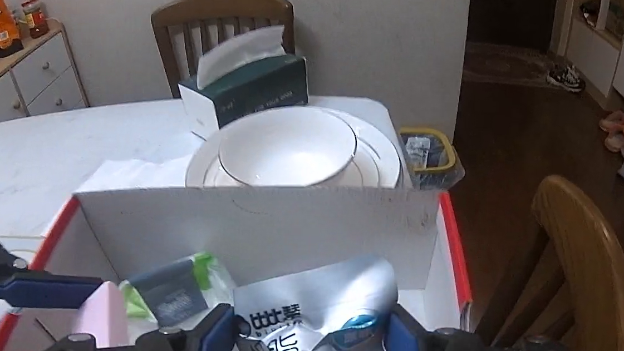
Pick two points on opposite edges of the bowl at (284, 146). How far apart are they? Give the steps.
Actual span ≈ 11.7 cm
Opposite edges: (219, 146), (356, 146)
Span in the image = 356 − 219 = 137 px
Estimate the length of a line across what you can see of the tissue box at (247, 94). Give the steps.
Actual span ≈ 16.2 cm
Opposite edges: (185, 111), (306, 79)
Span in the image = √((306 − 185)² + (111 − 79)²) = 125 px
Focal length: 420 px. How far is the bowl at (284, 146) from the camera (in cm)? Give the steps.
Distance from the camera = focal length × actual span / span in the image = 420 × 11.7 / 137 = 35.9 cm
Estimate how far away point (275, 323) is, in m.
0.135
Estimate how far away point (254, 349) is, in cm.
13.4
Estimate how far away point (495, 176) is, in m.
1.590
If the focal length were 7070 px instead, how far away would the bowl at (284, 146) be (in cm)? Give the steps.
Distance from the camera = focal length × actual span / span in the image = 7070 × 11.7 / 137 = 603.8 cm
